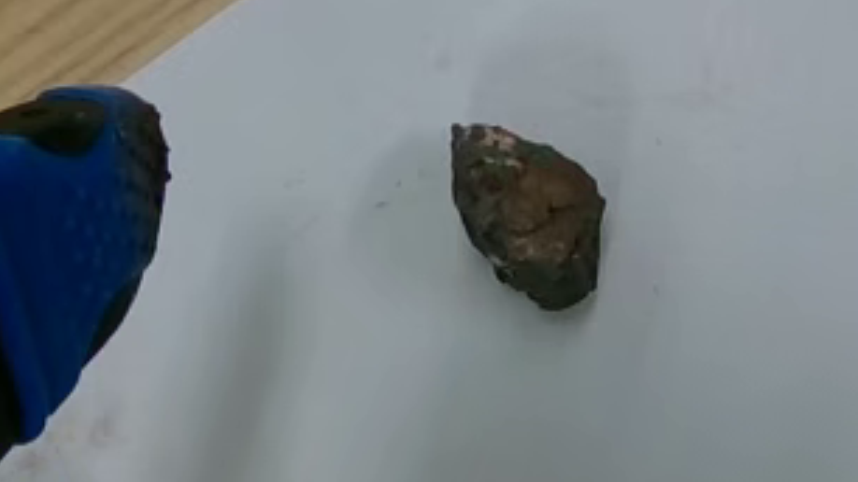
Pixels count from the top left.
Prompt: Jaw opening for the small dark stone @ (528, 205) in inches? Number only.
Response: 0.7

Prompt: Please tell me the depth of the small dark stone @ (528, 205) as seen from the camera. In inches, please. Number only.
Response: 5.6

